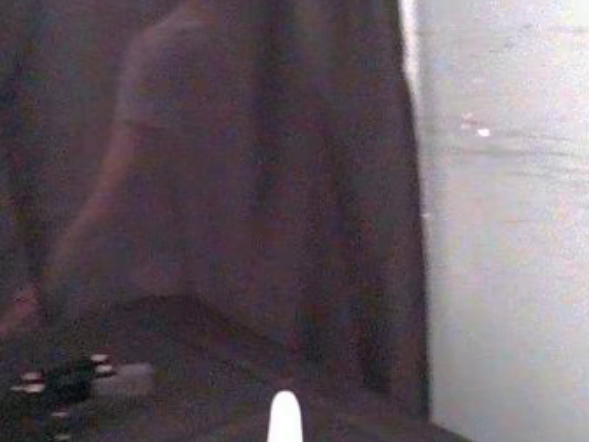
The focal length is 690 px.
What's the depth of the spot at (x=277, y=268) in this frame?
~883 mm
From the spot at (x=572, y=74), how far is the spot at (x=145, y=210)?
~489 mm
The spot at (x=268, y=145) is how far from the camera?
~848 mm
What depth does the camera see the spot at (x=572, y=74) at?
~709 mm
